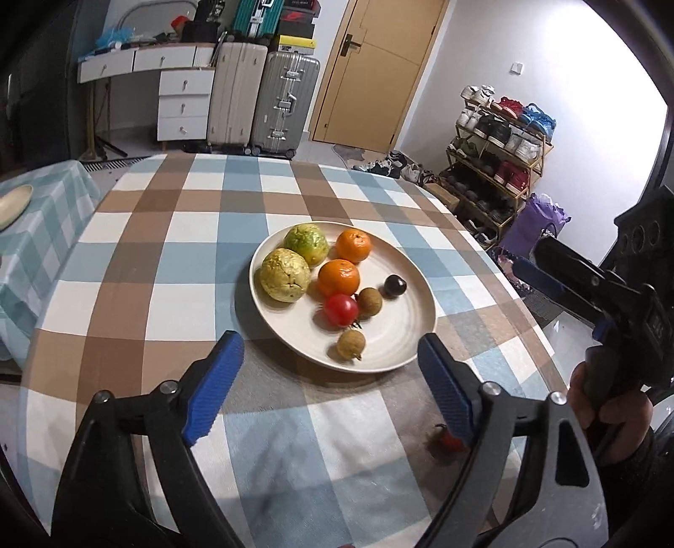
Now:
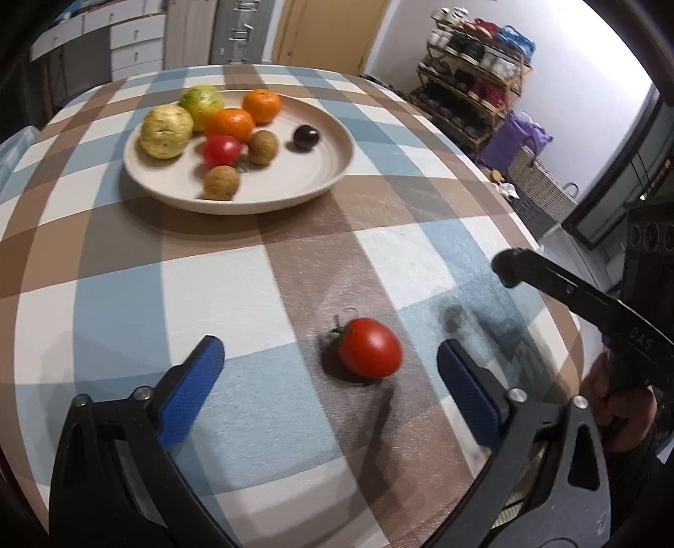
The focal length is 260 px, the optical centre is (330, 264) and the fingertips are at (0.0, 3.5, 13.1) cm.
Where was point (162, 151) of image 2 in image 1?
[287, 299]
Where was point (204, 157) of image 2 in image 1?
[322, 307]
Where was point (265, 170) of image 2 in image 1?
[370, 321]
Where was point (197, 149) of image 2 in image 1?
[310, 292]
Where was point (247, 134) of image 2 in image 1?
[357, 288]
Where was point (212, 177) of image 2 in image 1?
[349, 344]
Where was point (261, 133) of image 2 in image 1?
[369, 291]
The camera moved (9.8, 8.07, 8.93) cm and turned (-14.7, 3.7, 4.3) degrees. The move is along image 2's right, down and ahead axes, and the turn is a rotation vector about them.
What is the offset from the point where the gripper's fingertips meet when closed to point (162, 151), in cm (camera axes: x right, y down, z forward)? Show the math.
Same point in image 1: (287, 299)
Lens distortion: too large to triangulate
Estimated depth ≈ 19.8 cm
Right of the camera ≈ -16.6 cm
Down from the camera ≈ -11.1 cm
From the fingertips = (right, down, depth) - fingertips = (-16.6, -11.1, 19.8) - (0.0, 3.5, 13.1) = (-16.6, -14.6, 6.7) cm
Between the fingers? no
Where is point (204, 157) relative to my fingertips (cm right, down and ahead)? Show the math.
Same point in image 1: (322, 307)
Lens distortion: too large to triangulate
Estimated depth ≈ 20.9 cm
Right of the camera ≈ -11.9 cm
Down from the camera ≈ -10.0 cm
From the fingertips = (right, down, depth) - fingertips = (-11.9, -10.0, 20.9) - (0.0, 3.5, 13.1) = (-11.9, -13.5, 7.8) cm
Between the fingers? no
